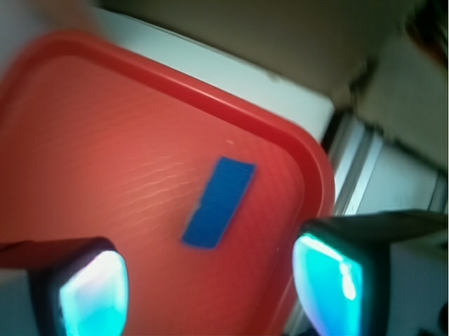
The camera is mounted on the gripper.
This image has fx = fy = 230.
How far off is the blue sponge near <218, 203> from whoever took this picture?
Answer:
Around 17.3 centimetres.
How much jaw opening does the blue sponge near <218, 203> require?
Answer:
Around 2.7 centimetres.
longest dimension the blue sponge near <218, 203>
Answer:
Around 7.0 centimetres.
